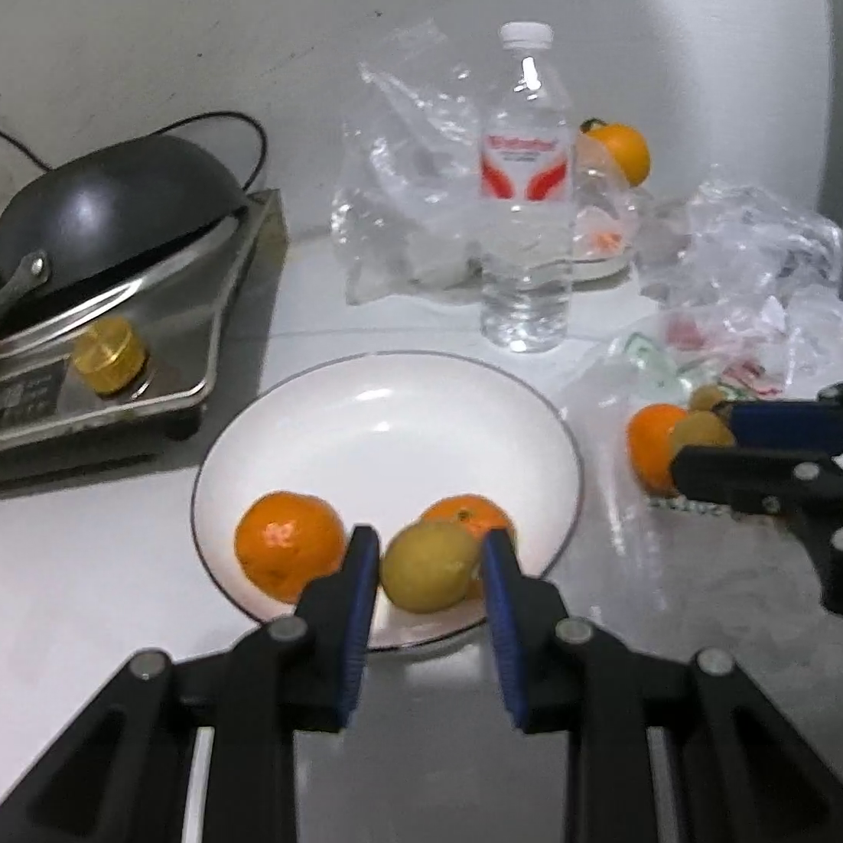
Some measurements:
grip width for the small yellow fruit at (428,567) (centimetres) ... 2.2
the stove at (24,419) depth value (centimetres) ... 19.9
